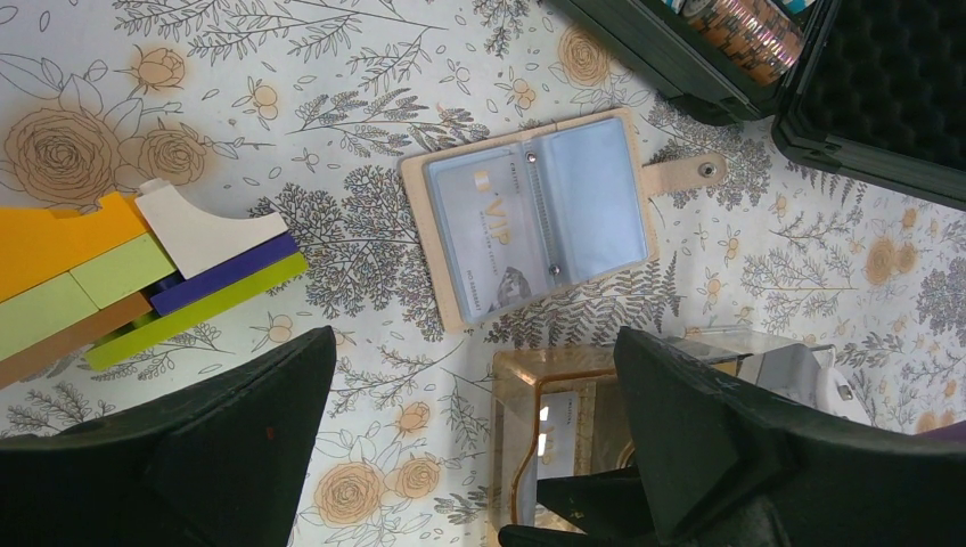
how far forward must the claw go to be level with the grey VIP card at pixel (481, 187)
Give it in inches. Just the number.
5.5

